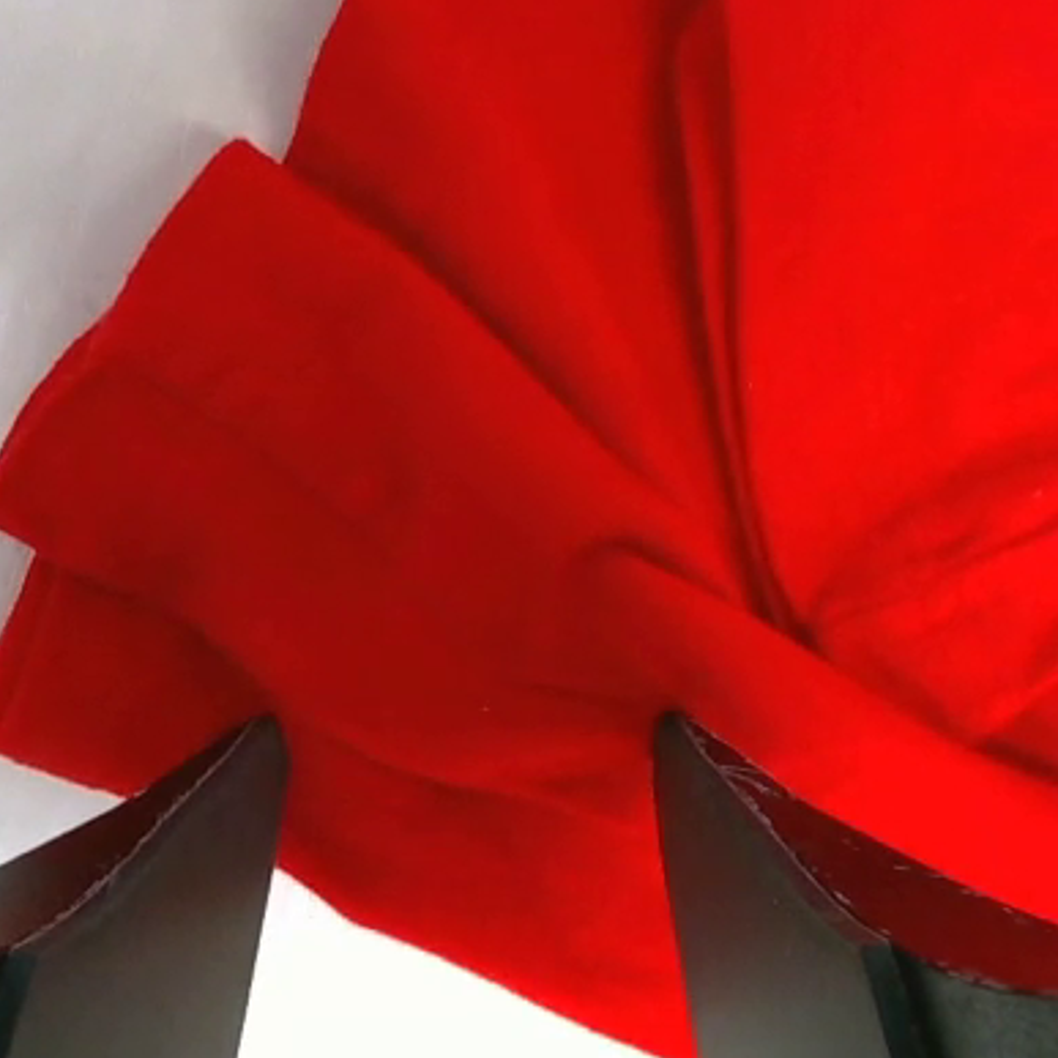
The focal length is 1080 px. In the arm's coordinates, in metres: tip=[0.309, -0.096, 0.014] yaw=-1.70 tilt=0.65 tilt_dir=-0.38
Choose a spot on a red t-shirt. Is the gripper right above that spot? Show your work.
Red t-shirt: at (496, 493)
Where the gripper would land: (461, 742)
Gap right in the picture ≈ 0.005 m
Gap up in the picture ≈ 0.034 m
Picture right, in the arm's axes = (cos(yaw), sin(yaw)) = (cos(-1.70), sin(-1.70)) = (-0.129, -0.992)
Picture up, in the arm's axes = (-sin(yaw), cos(yaw)) = (0.992, -0.129)
Move = gap right * picture right + gap up * picture up = 0.005 * (-0.129, -0.992) + 0.034 * (0.992, -0.129) = (0.033, -0.009) m
Goal = tip + move = (0.309, -0.096) + (0.033, -0.009) = (0.342, -0.105) m
Distance to move = sqrt(0.033^2 + (-0.009)^2) = 0.034 m
Lined up (within 0.02 m)? 0.034 >= 0.02, so no
